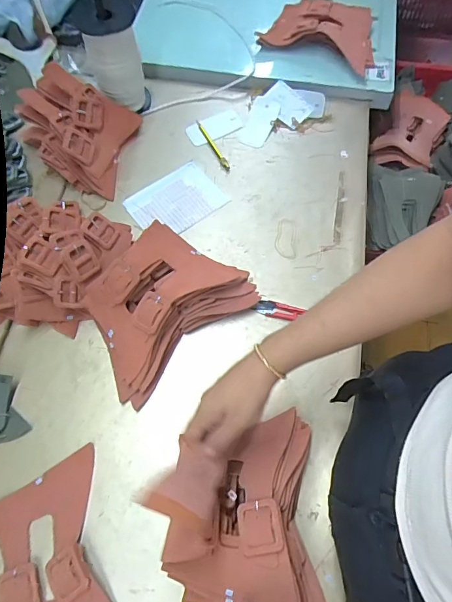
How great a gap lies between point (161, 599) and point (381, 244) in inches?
27.91

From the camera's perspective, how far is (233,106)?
80.4 centimetres

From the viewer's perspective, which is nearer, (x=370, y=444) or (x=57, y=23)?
(x=370, y=444)

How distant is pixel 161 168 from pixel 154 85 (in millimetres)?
189

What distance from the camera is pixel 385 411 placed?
0.402 meters

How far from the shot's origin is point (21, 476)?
53.4 cm

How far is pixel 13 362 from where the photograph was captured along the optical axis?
24.01 inches

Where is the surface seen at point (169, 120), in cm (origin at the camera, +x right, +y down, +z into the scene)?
(-10.6, -34.0, 78.4)

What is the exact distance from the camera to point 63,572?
48.5 centimetres

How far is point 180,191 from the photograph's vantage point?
71.5 cm

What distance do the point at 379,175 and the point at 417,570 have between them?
760 mm

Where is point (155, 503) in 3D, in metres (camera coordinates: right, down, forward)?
(-0.061, 0.175, 0.355)

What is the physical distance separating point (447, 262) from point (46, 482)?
1.745ft

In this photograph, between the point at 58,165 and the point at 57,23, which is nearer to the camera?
the point at 58,165

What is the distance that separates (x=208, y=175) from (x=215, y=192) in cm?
4.0

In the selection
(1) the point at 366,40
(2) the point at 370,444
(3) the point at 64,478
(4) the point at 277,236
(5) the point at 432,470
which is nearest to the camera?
(5) the point at 432,470

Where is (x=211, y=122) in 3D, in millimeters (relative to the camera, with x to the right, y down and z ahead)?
(-26, -334, 779)

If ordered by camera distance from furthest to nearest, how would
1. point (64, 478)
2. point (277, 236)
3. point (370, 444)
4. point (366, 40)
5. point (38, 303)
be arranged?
point (366, 40)
point (277, 236)
point (38, 303)
point (64, 478)
point (370, 444)

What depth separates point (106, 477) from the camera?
21.50 inches

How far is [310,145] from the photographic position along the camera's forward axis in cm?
74.8

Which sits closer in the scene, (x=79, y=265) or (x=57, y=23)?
(x=79, y=265)

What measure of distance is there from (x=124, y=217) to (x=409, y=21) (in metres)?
1.260

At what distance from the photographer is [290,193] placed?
0.708 metres
